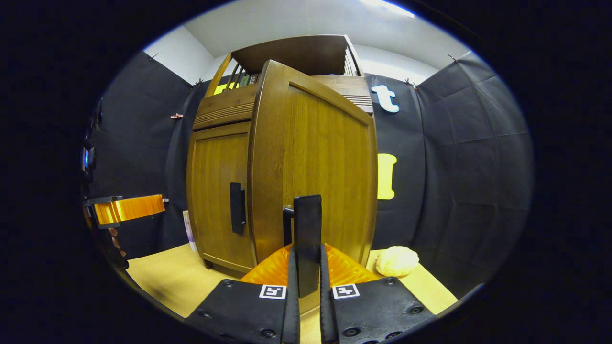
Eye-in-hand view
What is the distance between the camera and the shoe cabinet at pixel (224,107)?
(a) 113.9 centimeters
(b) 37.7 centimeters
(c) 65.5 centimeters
b
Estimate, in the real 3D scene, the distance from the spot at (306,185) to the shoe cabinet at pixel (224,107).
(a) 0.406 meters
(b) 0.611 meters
a
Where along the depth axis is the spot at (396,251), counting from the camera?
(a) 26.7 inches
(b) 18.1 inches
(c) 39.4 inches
b
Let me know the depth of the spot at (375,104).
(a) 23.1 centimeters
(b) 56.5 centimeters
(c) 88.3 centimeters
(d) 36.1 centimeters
c
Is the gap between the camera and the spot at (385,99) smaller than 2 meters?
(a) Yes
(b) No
a
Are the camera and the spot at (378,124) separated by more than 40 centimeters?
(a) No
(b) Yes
b
